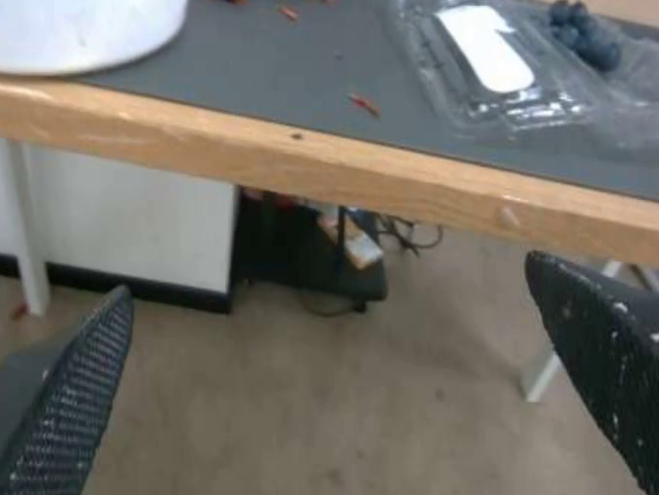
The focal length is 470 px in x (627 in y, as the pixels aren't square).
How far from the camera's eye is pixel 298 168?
0.258 meters

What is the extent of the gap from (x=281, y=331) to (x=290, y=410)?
187mm

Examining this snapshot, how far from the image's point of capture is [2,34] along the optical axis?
21.7cm

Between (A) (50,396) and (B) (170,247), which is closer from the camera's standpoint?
(A) (50,396)

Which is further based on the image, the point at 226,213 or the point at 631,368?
the point at 226,213

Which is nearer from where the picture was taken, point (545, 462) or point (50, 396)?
point (50, 396)

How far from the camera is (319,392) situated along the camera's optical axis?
3.671ft

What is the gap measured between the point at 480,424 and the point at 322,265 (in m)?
0.497

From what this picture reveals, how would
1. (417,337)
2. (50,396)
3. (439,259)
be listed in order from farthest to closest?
(439,259)
(417,337)
(50,396)

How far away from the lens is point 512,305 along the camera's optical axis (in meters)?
1.514

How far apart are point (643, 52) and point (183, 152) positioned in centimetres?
38.3

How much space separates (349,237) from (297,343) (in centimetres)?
29.7

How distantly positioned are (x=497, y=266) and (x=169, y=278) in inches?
41.90

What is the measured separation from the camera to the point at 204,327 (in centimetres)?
115.6

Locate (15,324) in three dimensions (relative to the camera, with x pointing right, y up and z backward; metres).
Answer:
(-0.753, -0.139, -1.048)

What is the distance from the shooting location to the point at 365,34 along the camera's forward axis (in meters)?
0.395

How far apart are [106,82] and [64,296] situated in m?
1.041

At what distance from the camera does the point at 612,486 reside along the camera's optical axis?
1.172 meters

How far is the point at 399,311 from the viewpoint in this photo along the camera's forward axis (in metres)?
1.368

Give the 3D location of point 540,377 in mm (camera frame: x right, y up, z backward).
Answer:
(525, -246, -1239)

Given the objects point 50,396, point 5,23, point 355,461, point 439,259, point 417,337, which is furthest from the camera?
point 439,259

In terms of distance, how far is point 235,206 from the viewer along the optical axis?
1131mm

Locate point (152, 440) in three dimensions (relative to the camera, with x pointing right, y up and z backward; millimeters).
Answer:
(-366, -298, -933)
